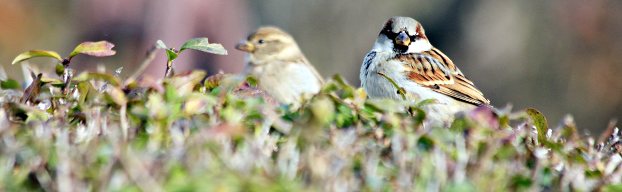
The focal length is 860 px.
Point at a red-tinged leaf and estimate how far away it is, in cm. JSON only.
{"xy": [37, 54], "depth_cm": 53.9}
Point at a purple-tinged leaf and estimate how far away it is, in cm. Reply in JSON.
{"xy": [94, 49], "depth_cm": 54.4}
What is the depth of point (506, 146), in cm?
48.7
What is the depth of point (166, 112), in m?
0.489
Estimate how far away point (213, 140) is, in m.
0.467
